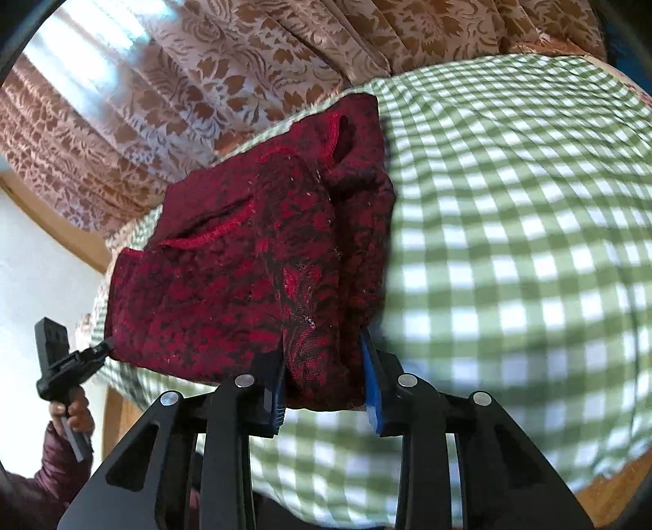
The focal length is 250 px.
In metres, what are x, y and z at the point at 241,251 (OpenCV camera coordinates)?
(-0.075, -0.019, 0.214)

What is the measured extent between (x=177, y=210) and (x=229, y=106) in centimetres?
30.5

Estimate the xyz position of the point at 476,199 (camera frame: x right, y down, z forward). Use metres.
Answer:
(0.110, -0.054, 0.157)

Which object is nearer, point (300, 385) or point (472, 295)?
point (300, 385)

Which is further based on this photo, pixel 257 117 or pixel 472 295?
pixel 257 117

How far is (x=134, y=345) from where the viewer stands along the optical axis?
0.657 ft

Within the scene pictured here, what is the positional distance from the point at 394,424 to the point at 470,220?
14.2 centimetres

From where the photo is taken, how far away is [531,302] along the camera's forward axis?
0.105m

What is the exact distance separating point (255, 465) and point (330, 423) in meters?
0.078

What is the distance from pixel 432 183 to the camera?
0.186 meters

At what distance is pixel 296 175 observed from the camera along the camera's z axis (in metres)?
0.157

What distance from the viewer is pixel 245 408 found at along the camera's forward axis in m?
0.068

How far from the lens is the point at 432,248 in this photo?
154mm

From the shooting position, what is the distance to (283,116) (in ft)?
1.630

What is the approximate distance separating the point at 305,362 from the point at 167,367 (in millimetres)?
158

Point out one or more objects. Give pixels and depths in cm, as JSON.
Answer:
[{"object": "garment", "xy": [252, 261], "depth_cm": 20.9}]

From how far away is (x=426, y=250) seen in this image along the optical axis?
15.6 cm

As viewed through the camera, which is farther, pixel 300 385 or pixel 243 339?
pixel 243 339
